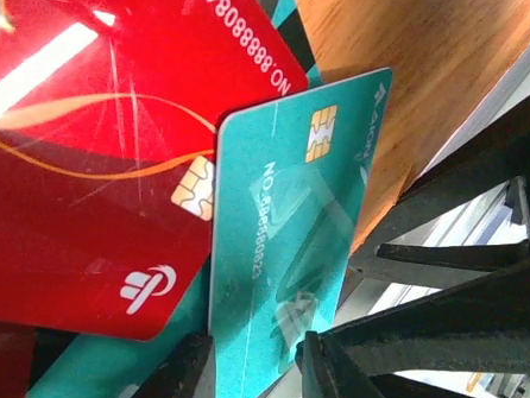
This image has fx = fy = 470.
### Would a robot be mistaken if it reported that the blue VIP card at column 295, row 155 appears right of the red credit card at column 67, row 52 in the camera image?
No.

### To slide the red credit card at column 67, row 52 toward the centre of the photo, which side of it should I push, right or left?
Left.

